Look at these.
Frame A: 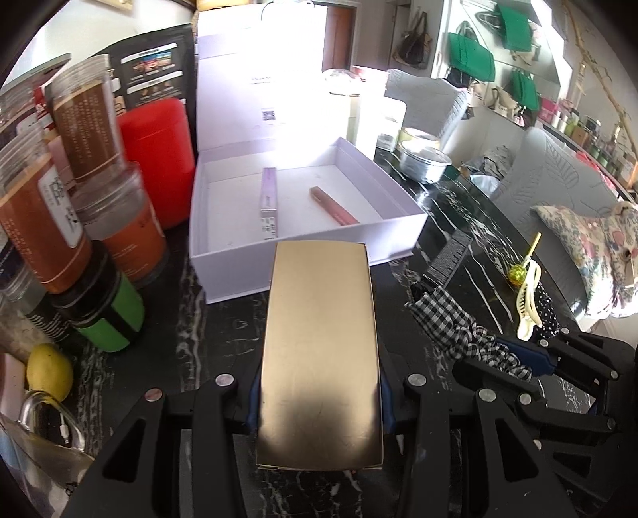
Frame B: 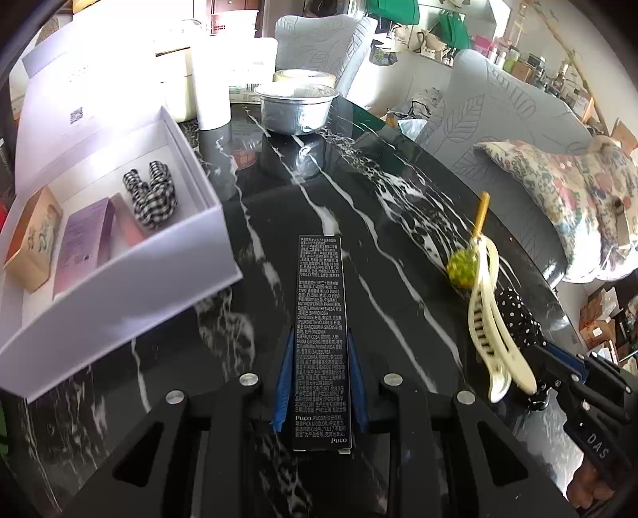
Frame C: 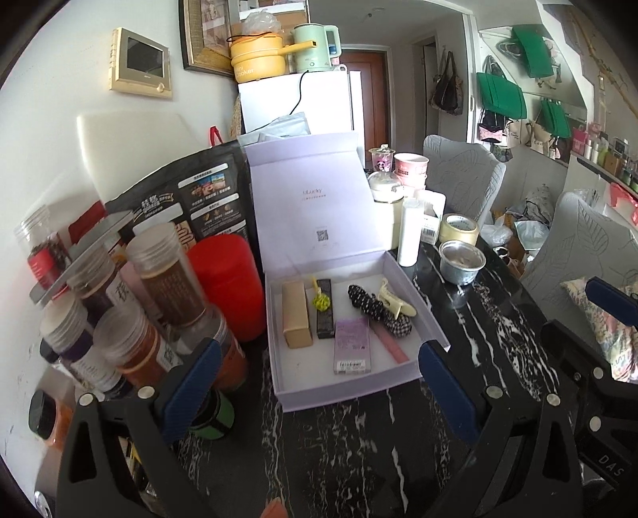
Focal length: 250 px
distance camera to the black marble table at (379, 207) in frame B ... 19.9 cm.
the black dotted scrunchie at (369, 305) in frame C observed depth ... 35.9 cm.
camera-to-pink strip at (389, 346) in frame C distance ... 32.8 cm.
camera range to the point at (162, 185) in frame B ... 14.4 cm.
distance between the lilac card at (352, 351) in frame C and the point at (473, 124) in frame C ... 200.6 cm.
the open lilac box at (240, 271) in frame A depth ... 19.3 cm.
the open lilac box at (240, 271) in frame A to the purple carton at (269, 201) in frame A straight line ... 7.4 cm.
